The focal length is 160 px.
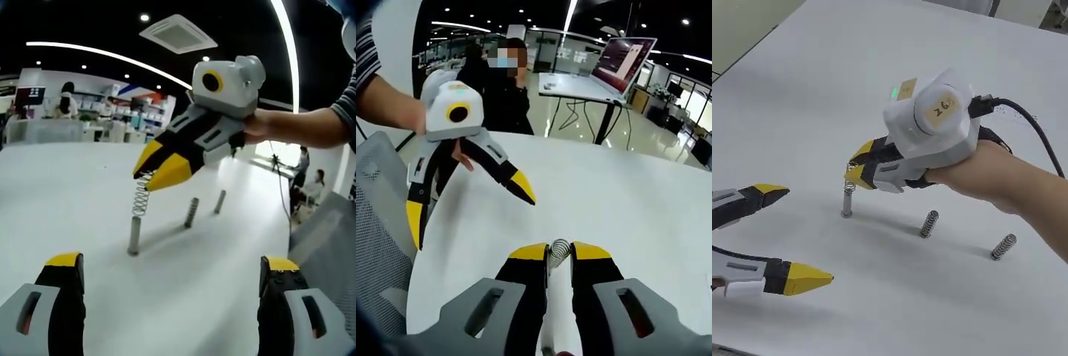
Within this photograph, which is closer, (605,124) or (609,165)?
(609,165)

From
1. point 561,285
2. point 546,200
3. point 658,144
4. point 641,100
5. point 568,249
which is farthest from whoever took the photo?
point 641,100

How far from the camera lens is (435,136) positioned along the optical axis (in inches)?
5.83

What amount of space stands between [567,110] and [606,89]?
2.41 m

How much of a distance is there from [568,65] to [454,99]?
16.860ft

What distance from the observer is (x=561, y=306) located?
15.2 centimetres

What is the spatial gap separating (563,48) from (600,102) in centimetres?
489.8

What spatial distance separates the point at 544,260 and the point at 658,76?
20.374 feet

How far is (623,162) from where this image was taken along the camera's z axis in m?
0.40

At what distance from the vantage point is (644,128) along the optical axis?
2987 millimetres

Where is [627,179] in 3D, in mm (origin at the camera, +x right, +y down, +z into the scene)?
(234, 5, 347)

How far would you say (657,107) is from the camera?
3072mm

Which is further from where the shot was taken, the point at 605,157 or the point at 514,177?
the point at 605,157

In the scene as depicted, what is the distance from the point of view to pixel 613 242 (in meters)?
0.23

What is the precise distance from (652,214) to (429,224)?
0.45 m

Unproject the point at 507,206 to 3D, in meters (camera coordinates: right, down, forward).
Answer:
(-0.047, 0.050, 0.271)

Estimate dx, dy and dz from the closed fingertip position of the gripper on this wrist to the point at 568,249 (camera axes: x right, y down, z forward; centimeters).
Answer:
(0.5, -0.4, -1.3)

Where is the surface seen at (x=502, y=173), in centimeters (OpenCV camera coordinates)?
(-4.0, -0.6, 19.9)

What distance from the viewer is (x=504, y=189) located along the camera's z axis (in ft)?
0.98

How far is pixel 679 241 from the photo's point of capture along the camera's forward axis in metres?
0.21

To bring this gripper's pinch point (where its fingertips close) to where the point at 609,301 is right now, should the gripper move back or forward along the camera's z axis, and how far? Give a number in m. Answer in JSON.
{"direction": "back", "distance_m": 0.085}

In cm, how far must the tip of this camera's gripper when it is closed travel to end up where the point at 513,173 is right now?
11.1

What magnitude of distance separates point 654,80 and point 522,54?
549.2 centimetres

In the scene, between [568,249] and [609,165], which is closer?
[568,249]

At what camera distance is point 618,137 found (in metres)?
2.31

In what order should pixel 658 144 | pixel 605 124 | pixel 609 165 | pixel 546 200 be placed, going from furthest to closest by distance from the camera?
pixel 658 144 > pixel 605 124 > pixel 609 165 > pixel 546 200

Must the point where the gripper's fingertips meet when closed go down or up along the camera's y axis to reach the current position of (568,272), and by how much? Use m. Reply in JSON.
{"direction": "down", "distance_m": 0.075}
